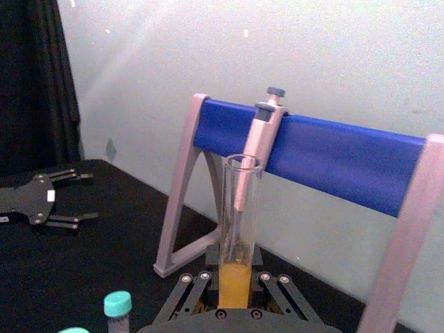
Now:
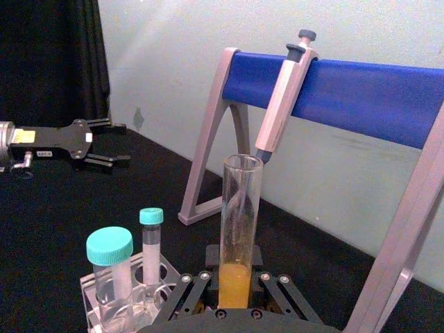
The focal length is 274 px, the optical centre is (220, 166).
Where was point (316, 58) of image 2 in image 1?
[286, 113]
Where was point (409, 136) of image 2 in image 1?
[385, 202]
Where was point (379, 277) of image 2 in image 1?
out of view
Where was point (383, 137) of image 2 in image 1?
[359, 201]
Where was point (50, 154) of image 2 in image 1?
[6, 219]
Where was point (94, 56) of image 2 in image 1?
[61, 86]
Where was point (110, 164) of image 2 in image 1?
[75, 226]
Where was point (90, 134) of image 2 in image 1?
[52, 191]
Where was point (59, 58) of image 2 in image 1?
[22, 90]
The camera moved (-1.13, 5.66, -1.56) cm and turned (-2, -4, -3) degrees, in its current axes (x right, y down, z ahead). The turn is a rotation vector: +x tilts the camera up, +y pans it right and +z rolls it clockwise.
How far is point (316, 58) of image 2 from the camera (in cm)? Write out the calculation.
In image 1: (286, 113)
Lens distortion: small
Without the rotation = (286, 113) rotated by (2, 4, 3) degrees = (310, 106)
Shift in y = 106 - 58 = 48 px
Pixels from centre = 106 - 166 = -60 px
Depth = (focal length * move down - pixels from centre * move ahead) / shift = (274 * 5.66 - (-60) * (-1.56)) / 48 = (1550.84 - 93.6) / 48 = 1457.24 / 48 = 30.4 cm
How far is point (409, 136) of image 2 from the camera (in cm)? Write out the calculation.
In image 1: (385, 202)
Lens distortion: small
Without the rotation = (385, 202) rotated by (2, 4, 3) degrees = (409, 203)
Shift in y = 203 - 136 = 67 px
Pixels from centre = 203 - 166 = 37 px
Depth = (focal length * move down - pixels from centre * move ahead) / shift = (274 * 5.66 - 37 * (-1.56)) / 67 = (1550.84 - (-57.72)) / 67 = 1608.56 / 67 = 24.0 cm
